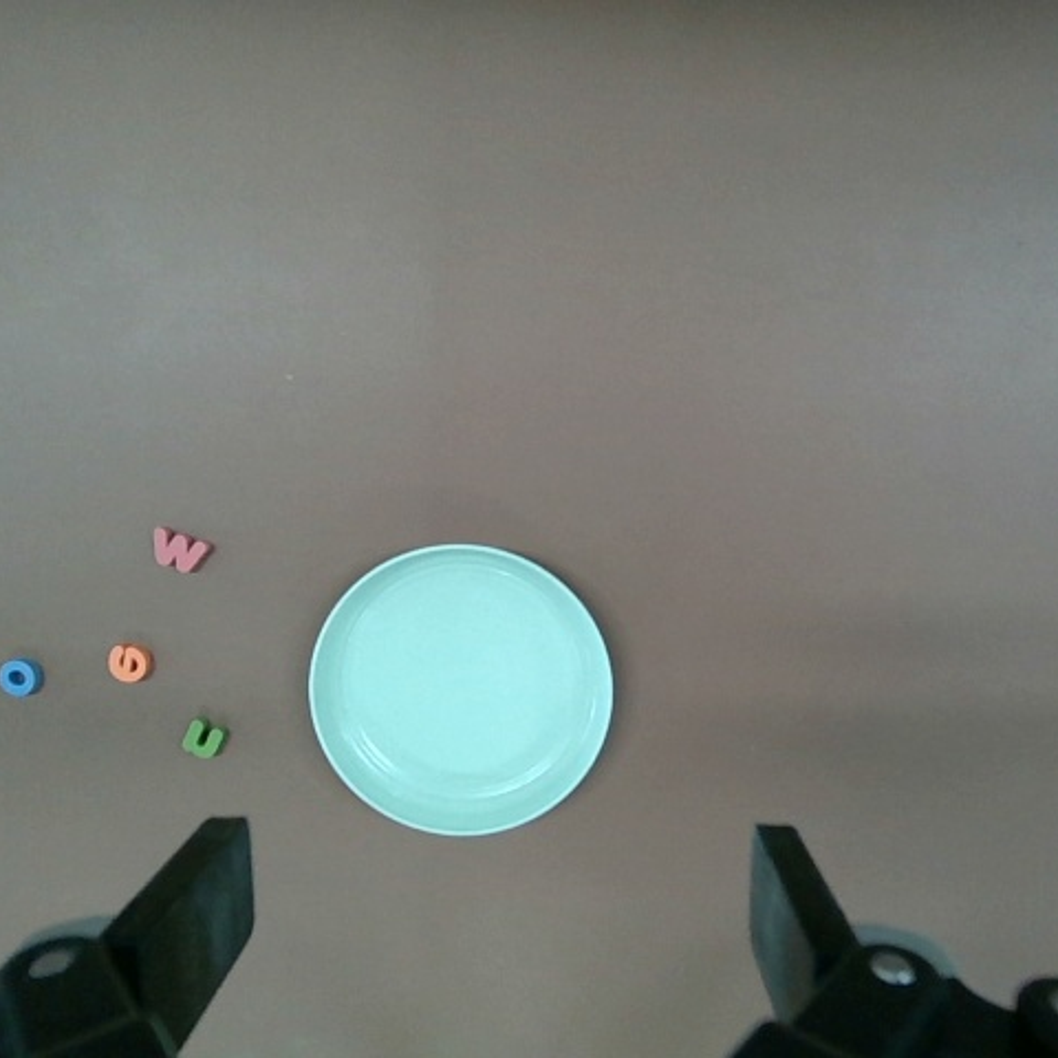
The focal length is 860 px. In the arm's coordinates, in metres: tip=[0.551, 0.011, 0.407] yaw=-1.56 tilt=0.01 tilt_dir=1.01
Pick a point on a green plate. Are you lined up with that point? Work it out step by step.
Green plate: pixel (461, 691)
Spot straight below the gripper: (550, 555)
Offset right in the picture: about -0.060 m
Offset up in the picture: about -0.092 m
Picture right, in the arm's axes = (cos(yaw), sin(yaw)) = (cos(-1.56), sin(-1.56)) = (0.011, -1.000)
Picture up, in the arm's axes = (-sin(yaw), cos(yaw)) = (1.000, 0.011)
Move = offset right * picture right + offset up * picture up = -0.060 * (0.011, -1.000) + (-0.092) * (1.000, 0.011) = (-0.093, 0.059) m
Goal = tip + move = (0.551, 0.011) + (-0.093, 0.059) = (0.458, 0.070) m
Length of the move = sqrt((-0.093)^2 + 0.059^2) = 0.110 m
Lined up (within 0.02 m)? 0.110 >= 0.02, so no
